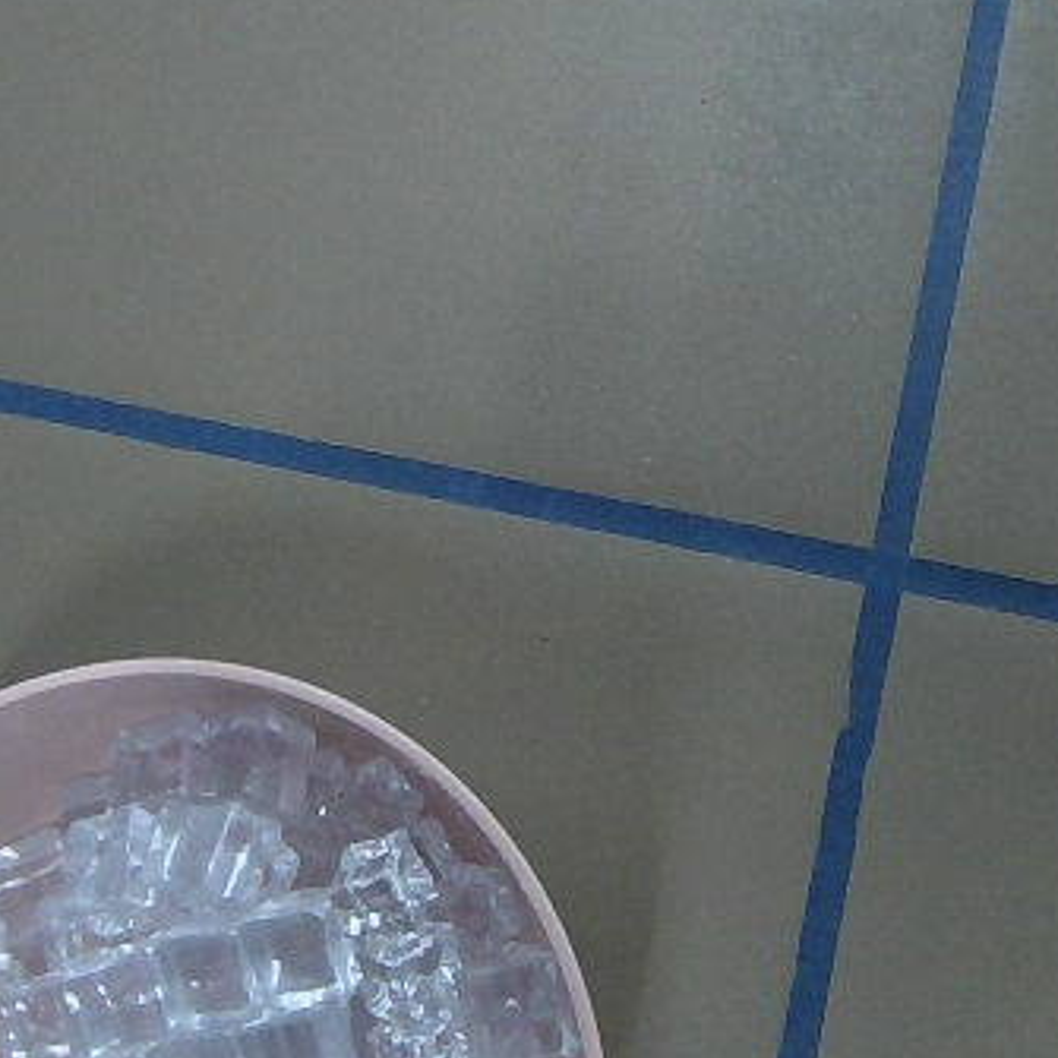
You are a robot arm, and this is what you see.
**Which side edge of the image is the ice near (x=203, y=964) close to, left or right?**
left

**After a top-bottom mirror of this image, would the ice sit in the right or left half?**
left

